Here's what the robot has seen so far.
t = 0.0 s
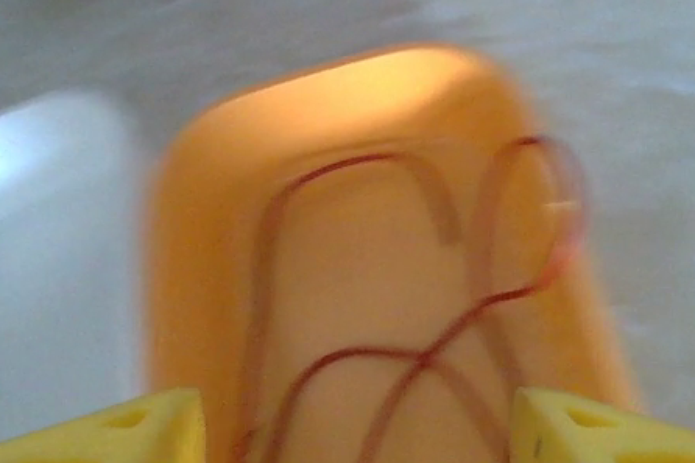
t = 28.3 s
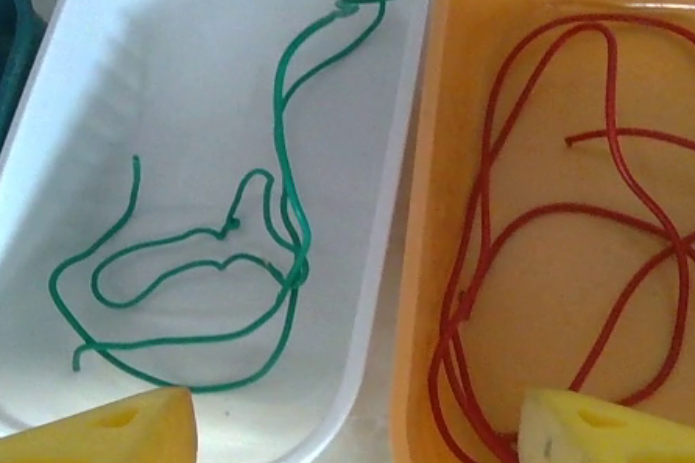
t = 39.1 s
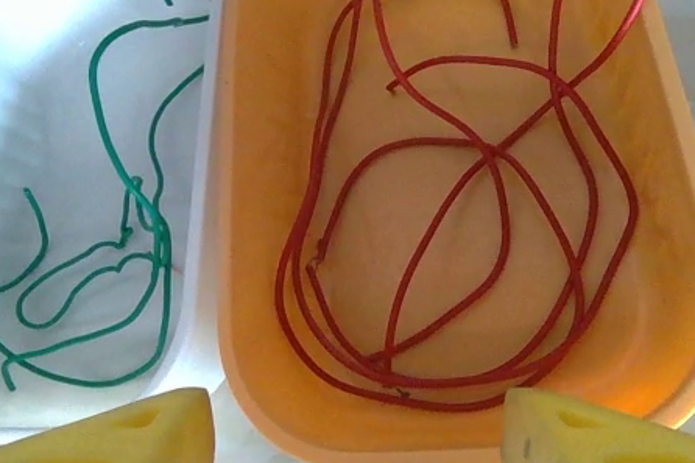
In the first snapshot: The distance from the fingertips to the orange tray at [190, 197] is twenty centimetres.
